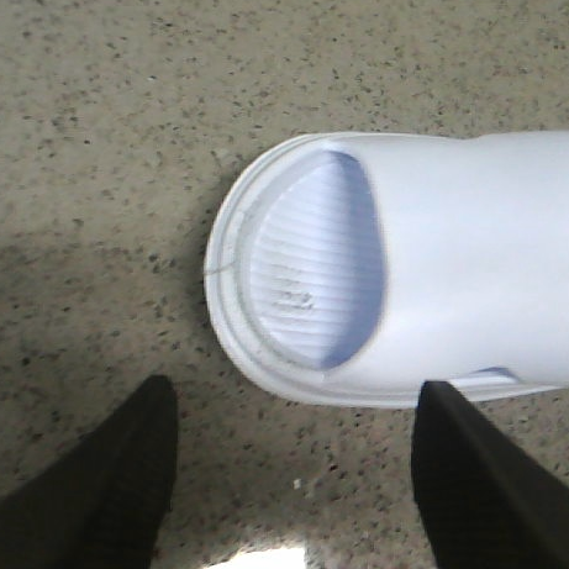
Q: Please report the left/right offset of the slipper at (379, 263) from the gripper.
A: Right: 2.5 cm
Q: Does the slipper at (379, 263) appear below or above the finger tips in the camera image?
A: Above
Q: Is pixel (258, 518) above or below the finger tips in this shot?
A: Below
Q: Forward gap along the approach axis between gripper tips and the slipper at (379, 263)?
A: 7.5 cm
